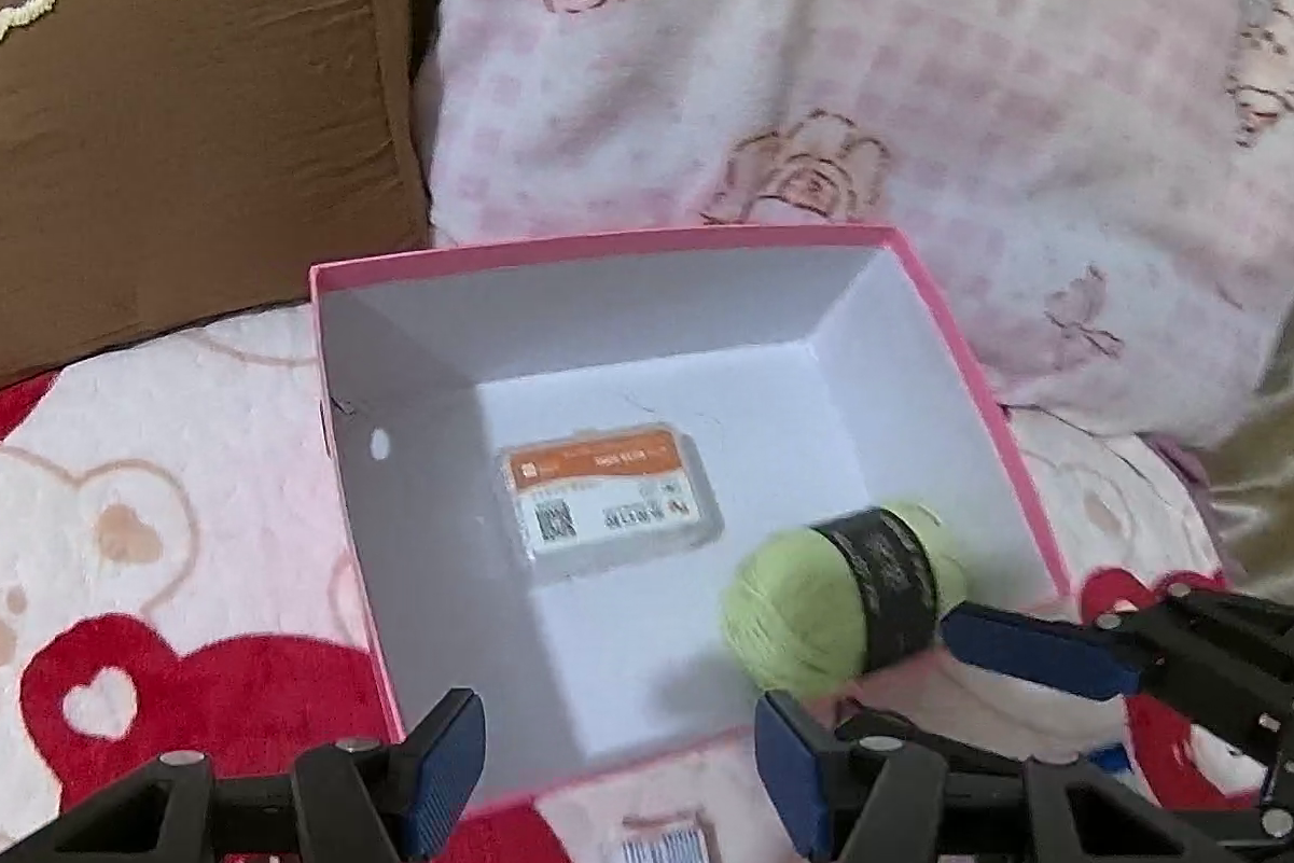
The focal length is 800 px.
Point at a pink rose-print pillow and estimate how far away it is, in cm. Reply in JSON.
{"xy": [929, 71], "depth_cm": 34.1}
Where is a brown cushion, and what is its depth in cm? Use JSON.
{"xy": [67, 179], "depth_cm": 26.3}
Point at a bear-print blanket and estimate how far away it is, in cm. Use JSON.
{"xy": [13, 556], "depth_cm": 30.1}
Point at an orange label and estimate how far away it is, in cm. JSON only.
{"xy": [601, 458], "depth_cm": 36.9}
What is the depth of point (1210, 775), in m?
0.435
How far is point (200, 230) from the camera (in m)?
0.320
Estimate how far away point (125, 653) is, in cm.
30.6
